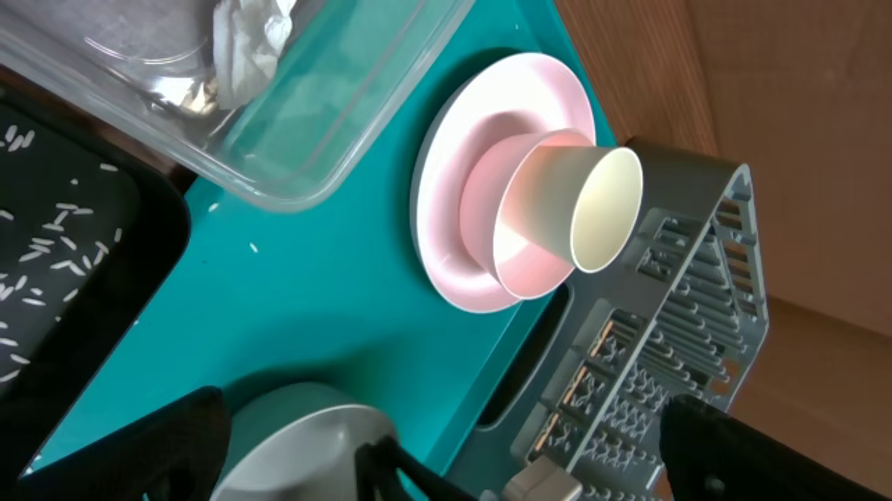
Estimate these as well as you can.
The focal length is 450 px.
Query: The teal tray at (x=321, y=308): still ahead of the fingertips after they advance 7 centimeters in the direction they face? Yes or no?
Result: yes
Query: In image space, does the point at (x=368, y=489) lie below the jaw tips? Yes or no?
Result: yes
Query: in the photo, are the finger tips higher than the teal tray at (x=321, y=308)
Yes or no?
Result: no
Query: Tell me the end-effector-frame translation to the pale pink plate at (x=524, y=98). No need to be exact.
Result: 5 centimeters right / 3 centimeters up / 25 centimeters forward
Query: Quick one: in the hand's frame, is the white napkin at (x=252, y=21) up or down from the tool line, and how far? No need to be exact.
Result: 8 centimeters up
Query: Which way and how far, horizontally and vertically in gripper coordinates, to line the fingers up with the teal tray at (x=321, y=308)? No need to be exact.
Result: 8 centimeters left / 8 centimeters down
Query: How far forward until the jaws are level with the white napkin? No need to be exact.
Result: 12 centimeters
